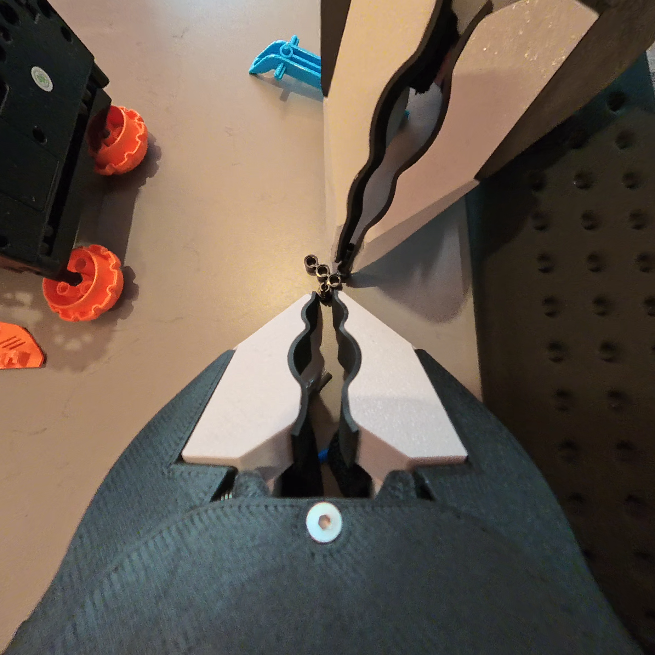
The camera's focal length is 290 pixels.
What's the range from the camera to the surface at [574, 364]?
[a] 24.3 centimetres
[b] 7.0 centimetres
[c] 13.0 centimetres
c
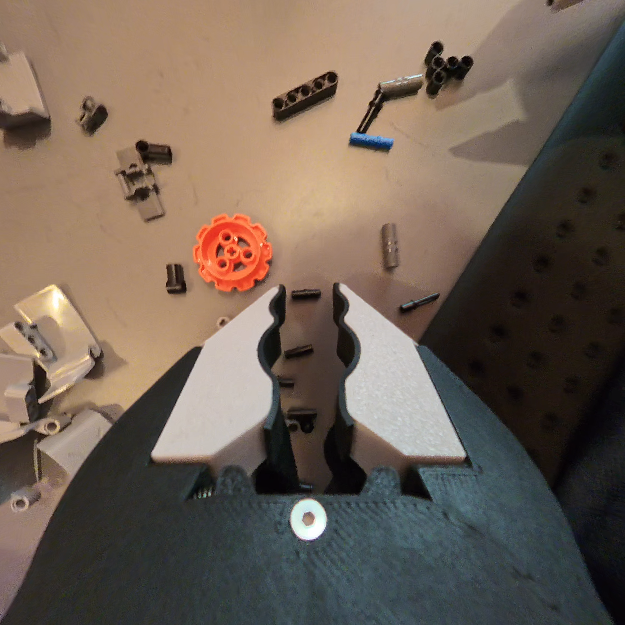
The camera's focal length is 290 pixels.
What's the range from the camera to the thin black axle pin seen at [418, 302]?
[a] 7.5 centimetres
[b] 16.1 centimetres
b
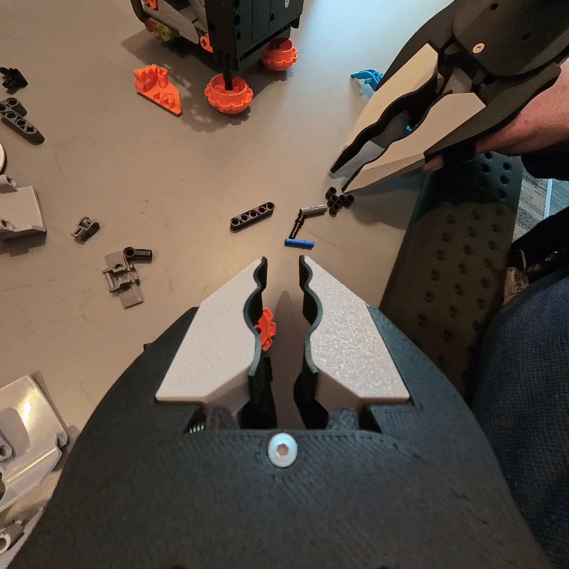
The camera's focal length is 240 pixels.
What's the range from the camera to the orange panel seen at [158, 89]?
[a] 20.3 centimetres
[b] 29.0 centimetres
a
